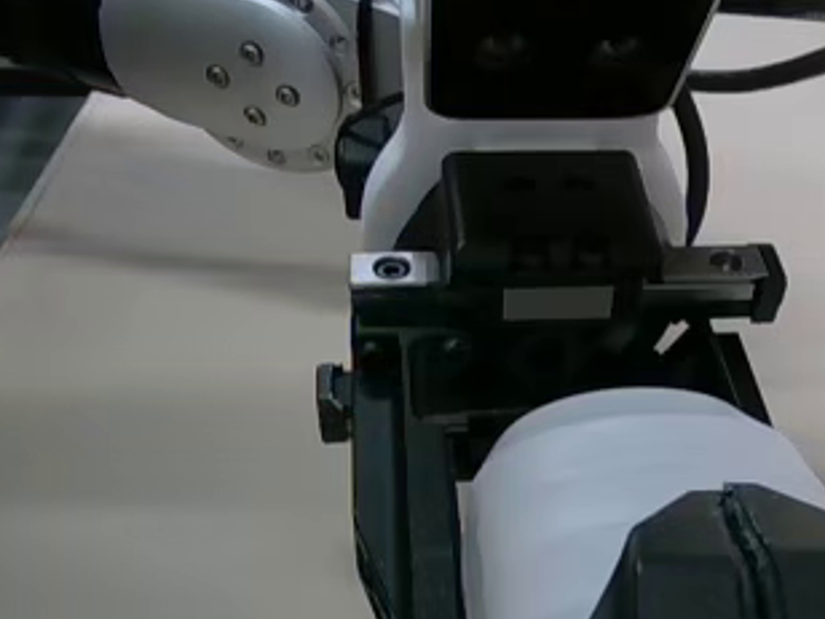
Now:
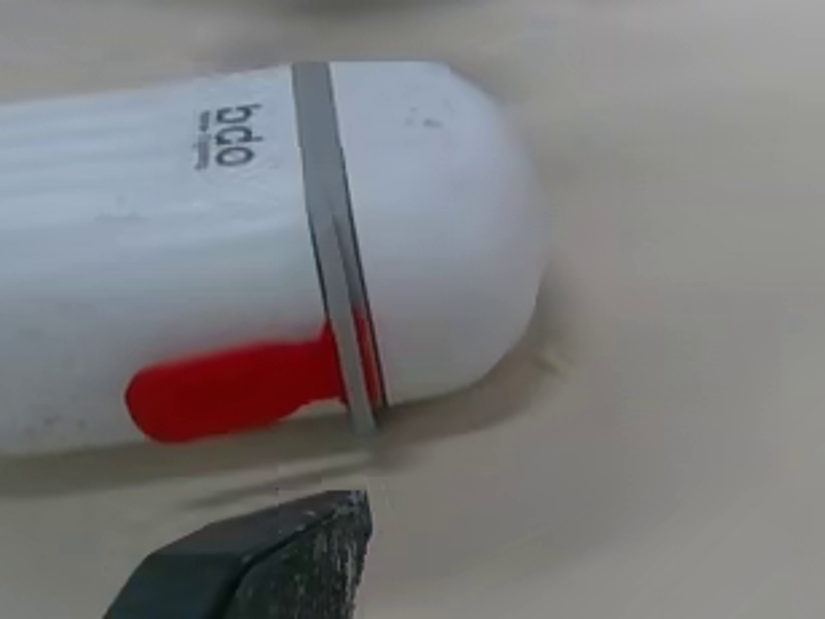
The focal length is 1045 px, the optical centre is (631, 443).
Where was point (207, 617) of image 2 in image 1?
on the gripper
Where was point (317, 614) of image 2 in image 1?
on the gripper
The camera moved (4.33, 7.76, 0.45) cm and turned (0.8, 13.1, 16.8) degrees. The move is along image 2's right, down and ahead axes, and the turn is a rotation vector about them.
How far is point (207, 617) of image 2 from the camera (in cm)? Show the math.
Match in image 1: it moves with the camera, so can't triangulate
Depth ≈ 6.8 cm
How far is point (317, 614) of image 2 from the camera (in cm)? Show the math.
Match in image 1: it moves with the camera, so can't triangulate
Depth ≈ 8.9 cm
